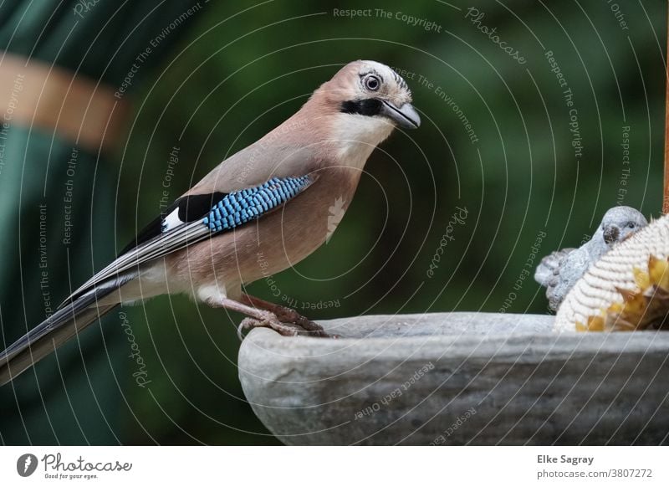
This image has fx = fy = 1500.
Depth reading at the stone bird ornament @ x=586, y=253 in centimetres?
97.4 centimeters

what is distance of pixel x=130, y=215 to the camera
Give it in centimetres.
99.6 centimeters

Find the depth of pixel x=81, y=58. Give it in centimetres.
99.6 centimeters

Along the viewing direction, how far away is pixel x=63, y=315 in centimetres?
94.3 centimeters

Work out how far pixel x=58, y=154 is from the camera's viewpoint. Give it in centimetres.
99.3 centimeters

